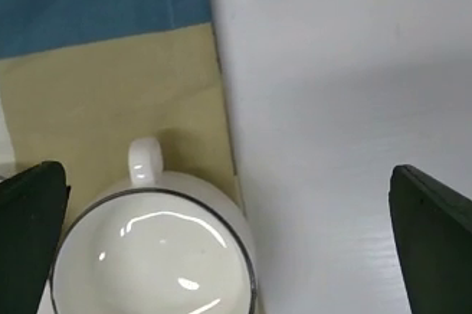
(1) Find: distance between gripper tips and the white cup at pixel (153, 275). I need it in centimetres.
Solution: 20.2
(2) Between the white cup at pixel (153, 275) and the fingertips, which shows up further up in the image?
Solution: the fingertips
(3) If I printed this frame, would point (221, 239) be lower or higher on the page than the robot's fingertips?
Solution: lower
